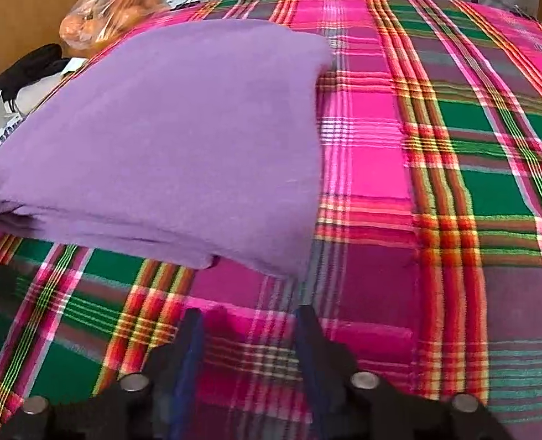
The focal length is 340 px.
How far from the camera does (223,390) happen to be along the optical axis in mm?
115

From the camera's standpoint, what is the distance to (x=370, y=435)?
6.2 centimetres

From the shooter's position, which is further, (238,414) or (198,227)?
(198,227)

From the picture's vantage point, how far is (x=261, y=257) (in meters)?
0.132

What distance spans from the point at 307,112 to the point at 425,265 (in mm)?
96

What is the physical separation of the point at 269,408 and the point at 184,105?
158 mm

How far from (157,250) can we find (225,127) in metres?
0.070

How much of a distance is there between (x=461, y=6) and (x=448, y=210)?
1.423 ft

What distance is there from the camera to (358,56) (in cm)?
27.0

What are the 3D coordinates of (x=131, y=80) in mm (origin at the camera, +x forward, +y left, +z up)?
(207, 95, 97)

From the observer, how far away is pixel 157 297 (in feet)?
0.478

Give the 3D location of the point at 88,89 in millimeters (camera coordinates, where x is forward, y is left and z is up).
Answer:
(210, 132, 97)

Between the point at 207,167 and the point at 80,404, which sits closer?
the point at 80,404

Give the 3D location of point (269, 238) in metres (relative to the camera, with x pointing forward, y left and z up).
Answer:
(0.136, 0.001, -0.007)

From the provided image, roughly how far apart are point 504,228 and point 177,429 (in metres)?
0.162

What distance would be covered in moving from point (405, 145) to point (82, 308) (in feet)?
0.651

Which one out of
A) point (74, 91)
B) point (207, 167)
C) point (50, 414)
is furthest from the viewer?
point (74, 91)

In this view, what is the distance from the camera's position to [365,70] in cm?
25.2

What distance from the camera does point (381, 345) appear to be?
118mm

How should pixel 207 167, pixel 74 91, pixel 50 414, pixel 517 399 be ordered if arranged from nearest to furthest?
1. pixel 50 414
2. pixel 517 399
3. pixel 207 167
4. pixel 74 91

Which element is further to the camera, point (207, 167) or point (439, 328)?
point (207, 167)

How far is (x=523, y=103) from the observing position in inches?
8.05

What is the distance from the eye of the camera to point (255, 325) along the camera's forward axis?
0.131 m
